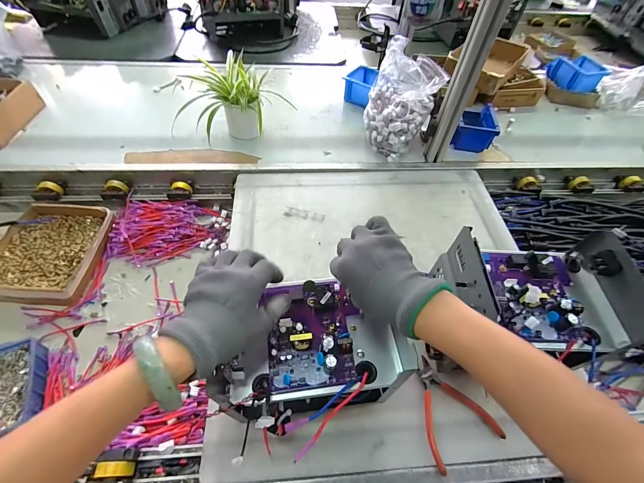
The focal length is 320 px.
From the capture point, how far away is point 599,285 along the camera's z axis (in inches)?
17.35

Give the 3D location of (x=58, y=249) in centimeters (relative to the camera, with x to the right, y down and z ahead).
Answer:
(-56.5, 1.7, 68.2)

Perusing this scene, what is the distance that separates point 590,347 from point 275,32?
1.30m

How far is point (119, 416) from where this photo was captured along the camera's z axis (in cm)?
25.2

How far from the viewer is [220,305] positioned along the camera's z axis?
306 millimetres

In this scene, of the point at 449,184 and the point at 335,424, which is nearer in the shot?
the point at 335,424

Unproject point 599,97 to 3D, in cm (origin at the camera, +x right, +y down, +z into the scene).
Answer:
(87.2, -45.2, 99.8)

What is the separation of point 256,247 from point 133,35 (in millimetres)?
1071

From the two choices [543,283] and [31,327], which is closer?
[543,283]

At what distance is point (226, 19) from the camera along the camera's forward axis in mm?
1092

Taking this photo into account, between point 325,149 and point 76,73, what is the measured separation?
1.15m

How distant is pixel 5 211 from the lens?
29.96 inches

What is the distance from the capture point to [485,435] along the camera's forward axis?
460 millimetres

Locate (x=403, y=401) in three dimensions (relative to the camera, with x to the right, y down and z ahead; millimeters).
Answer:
(121, 237, 473)

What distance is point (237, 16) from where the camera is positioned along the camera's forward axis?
1099mm

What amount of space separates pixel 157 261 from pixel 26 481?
20.49 inches

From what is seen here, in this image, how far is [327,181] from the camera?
753 millimetres

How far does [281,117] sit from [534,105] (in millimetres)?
786

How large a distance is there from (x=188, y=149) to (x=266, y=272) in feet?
1.93

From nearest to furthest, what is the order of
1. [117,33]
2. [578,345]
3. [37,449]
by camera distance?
[37,449] < [578,345] < [117,33]

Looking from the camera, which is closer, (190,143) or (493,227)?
(493,227)

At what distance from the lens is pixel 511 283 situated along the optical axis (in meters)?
0.43

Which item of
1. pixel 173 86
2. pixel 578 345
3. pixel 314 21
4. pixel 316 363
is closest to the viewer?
pixel 316 363
